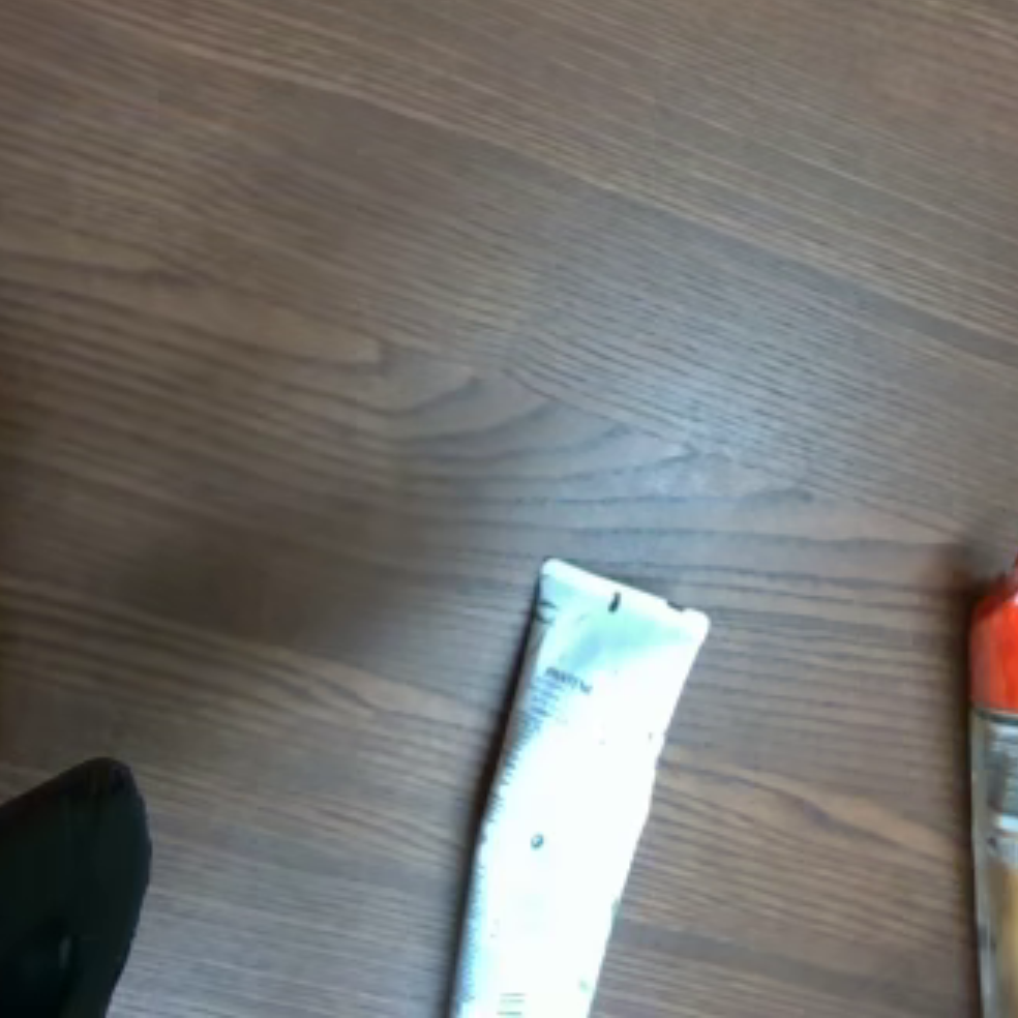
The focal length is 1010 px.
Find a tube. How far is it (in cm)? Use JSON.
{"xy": [609, 644], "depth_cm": 39.2}
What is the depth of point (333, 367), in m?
0.383
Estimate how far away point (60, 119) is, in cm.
36.2
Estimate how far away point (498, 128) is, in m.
0.397
